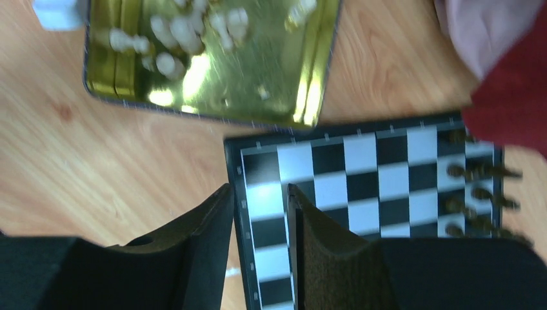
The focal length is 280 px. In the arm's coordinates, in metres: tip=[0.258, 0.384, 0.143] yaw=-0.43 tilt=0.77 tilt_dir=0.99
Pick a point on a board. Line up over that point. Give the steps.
Board: pixel (365, 168)
Spot straight below the gripper: (248, 162)
Error right in the image ≈ 0.112 m
Error up in the image ≈ -0.008 m
Image right, in the arm's axes = (cos(yaw), sin(yaw)) = (cos(-0.43), sin(-0.43)) = (0.909, -0.417)
Image up, in the arm's axes = (-sin(yaw), cos(yaw)) = (0.417, 0.909)
Move = error right * image right + error up * image up = 0.112 * (0.909, -0.417) + (-0.008) * (0.417, 0.909) = (0.098, -0.054) m
New position = tip + move = (0.258, 0.384) + (0.098, -0.054) = (0.356, 0.330) m
Distance to move = sqrt(0.098^2 + (-0.054)^2) = 0.112 m
Lined up already (within 0.02 m)? 0.112 >= 0.02, so no
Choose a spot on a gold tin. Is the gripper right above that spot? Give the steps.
Gold tin: pixel (255, 85)
Spot straight below the gripper: (248, 162)
Error right in the image ≈ 0.008 m
Error up in the image ≈ 0.070 m
Image right, in the arm's axes = (cos(yaw), sin(yaw)) = (cos(-0.43), sin(-0.43)) = (0.909, -0.417)
Image up, in the arm's axes = (-sin(yaw), cos(yaw)) = (0.417, 0.909)
Move = error right * image right + error up * image up = 0.008 * (0.909, -0.417) + 0.070 * (0.417, 0.909) = (0.036, 0.060) m
New position = tip + move = (0.258, 0.384) + (0.036, 0.060) = (0.294, 0.444) m
Distance to move = sqrt(0.036^2 + 0.060^2) = 0.070 m
Lined up (within 0.02 m)? 0.070 >= 0.02, so no
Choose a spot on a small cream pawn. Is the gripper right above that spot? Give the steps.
Small cream pawn: pixel (169, 66)
Spot straight below the gripper: (248, 162)
Error right in the image ≈ -0.065 m
Error up in the image ≈ 0.082 m
Image right, in the arm's axes = (cos(yaw), sin(yaw)) = (cos(-0.43), sin(-0.43)) = (0.909, -0.417)
Image up, in the arm's axes = (-sin(yaw), cos(yaw)) = (0.417, 0.909)
Move = error right * image right + error up * image up = -0.065 * (0.909, -0.417) + 0.082 * (0.417, 0.909) = (-0.025, 0.102) m
New position = tip + move = (0.258, 0.384) + (-0.025, 0.102) = (0.233, 0.486) m
Distance to move = sqrt((-0.025)^2 + 0.102^2) = 0.105 m
Lined up (within 0.02 m)? 0.105 >= 0.02, so no
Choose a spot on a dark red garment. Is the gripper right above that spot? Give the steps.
Dark red garment: pixel (506, 115)
Spot straight below the gripper: (248, 162)
Error right in the image ≈ 0.150 m
Error up in the image ≈ 0.040 m
Image right, in the arm's axes = (cos(yaw), sin(yaw)) = (cos(-0.43), sin(-0.43)) = (0.909, -0.417)
Image up, in the arm's axes = (-sin(yaw), cos(yaw)) = (0.417, 0.909)
Move = error right * image right + error up * image up = 0.150 * (0.909, -0.417) + 0.040 * (0.417, 0.909) = (0.153, -0.026) m
New position = tip + move = (0.258, 0.384) + (0.153, -0.026) = (0.411, 0.358) m
Distance to move = sqrt(0.153^2 + (-0.026)^2) = 0.155 m
Lined up (within 0.02 m)? 0.155 >= 0.02, so no
